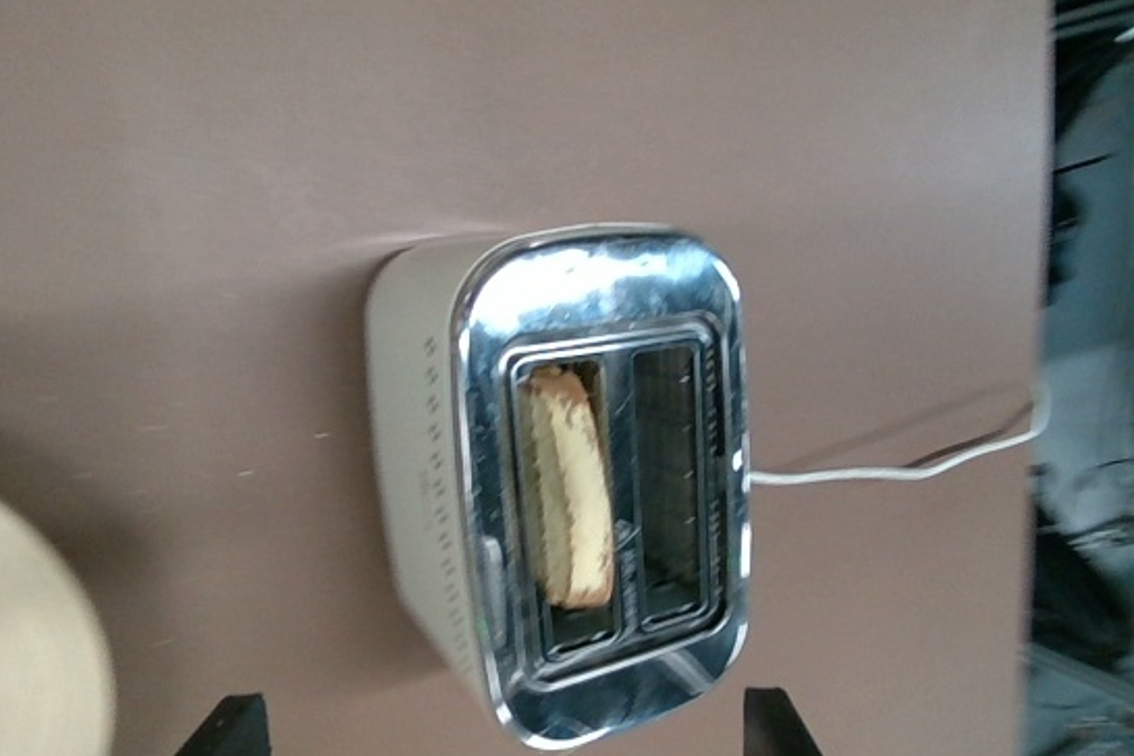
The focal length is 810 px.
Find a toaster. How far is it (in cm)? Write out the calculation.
Location: (628, 306)
Endpoints: (545, 232), (586, 742)
Span in pixels = sqrt((586 - 545)**2 + (742 - 232)**2) = 512 px
Actual span ~ 24.1 cm
Distance = focal length * actual span / span in pixels = 810 * 24.1 / 512 = 38.1 cm
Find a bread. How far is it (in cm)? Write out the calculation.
Location: (568, 501)
Endpoints: (556, 369), (578, 607)
Span in pixels = sqrt((578 - 556)**2 + (607 - 369)**2) = 239 px
Actual span ~ 10.5 cm
Distance = focal length * actual span / span in pixels = 810 * 10.5 / 239 = 35.6 cm
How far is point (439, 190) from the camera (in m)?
0.491
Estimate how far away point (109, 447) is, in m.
0.435
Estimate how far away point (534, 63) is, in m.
0.505
